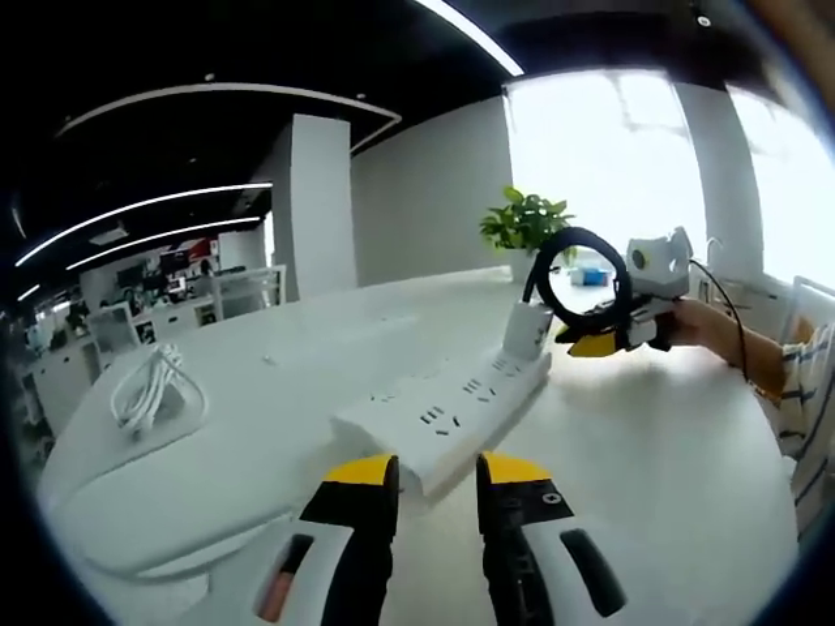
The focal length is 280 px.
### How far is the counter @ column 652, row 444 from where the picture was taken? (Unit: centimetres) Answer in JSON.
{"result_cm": 14.1}

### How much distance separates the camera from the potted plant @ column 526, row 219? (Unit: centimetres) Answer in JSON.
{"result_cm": 87.0}

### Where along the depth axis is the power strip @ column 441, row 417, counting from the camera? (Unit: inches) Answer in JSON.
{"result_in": 6.7}

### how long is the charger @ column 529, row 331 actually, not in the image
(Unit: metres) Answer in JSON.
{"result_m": 0.054}

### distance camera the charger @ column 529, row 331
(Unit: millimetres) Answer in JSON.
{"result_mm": 235}

